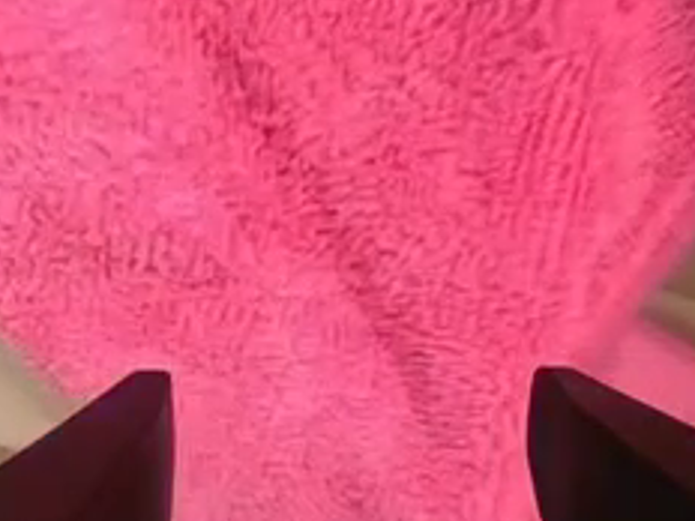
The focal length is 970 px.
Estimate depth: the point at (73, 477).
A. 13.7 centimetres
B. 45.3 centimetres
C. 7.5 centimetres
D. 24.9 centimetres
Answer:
C
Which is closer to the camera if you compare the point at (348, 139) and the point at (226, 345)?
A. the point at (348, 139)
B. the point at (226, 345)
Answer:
A
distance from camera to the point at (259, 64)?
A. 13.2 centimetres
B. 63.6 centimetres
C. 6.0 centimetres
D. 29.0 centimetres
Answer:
A
